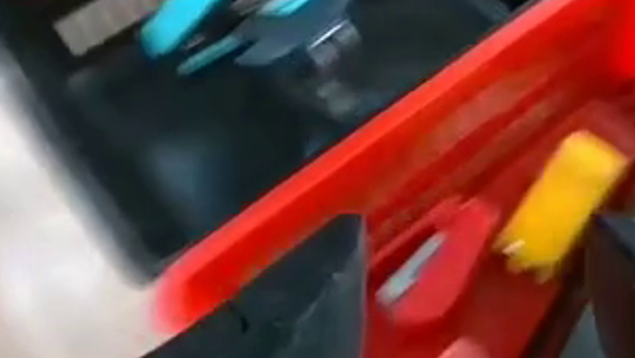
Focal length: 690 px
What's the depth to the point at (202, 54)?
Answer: 0.225 metres
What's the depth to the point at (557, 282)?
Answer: 0.177 metres
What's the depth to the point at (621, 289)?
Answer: 0.087 metres
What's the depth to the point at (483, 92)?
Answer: 0.164 metres
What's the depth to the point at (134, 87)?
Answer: 0.228 metres
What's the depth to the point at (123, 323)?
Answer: 0.198 metres
